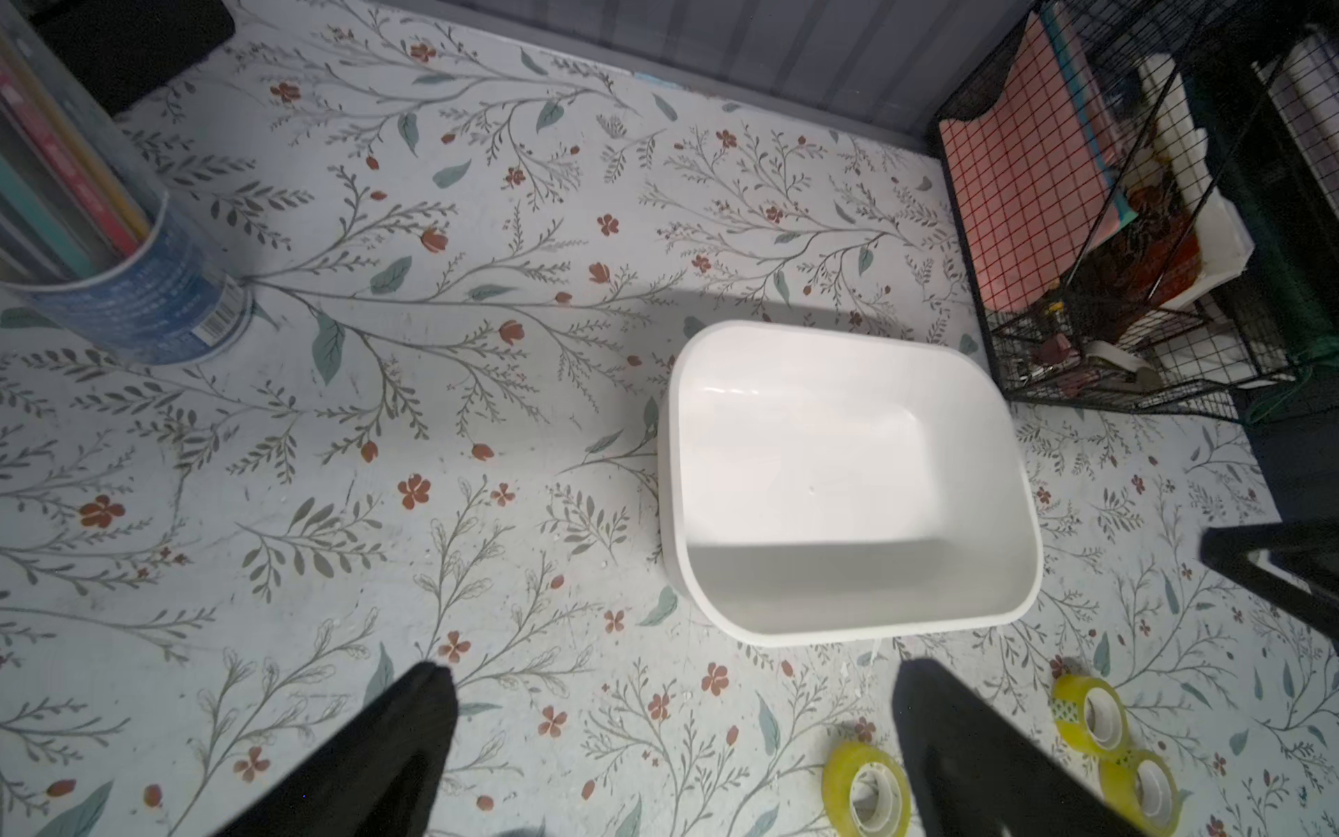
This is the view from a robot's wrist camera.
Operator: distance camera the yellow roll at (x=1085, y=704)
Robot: 0.348 meters.
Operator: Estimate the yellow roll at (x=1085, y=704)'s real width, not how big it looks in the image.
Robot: 0.053 meters.
